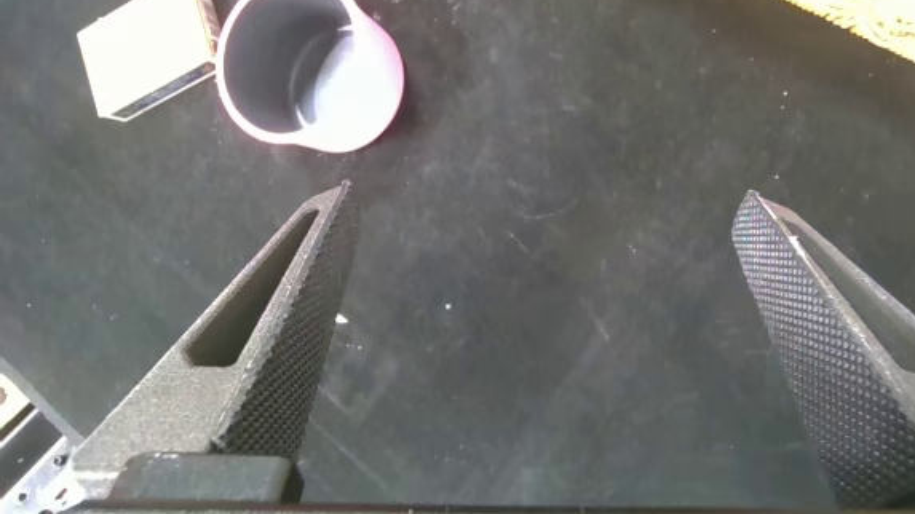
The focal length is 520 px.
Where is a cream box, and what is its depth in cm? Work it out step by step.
Location: (147, 43)
Edge pixels: (127, 3), (175, 93)
Size in pixels = sqrt((175 - 127)**2 + (93 - 3)**2) = 102 px
Real size ~ 6.6 cm
Depth = focal length * real size / size in pixels = 520 * 6.6 / 102 = 33.6 cm
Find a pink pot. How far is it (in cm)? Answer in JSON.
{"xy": [312, 67], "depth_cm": 31.9}
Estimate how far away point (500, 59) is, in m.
0.288
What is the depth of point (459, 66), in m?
0.294
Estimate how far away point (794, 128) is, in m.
0.247
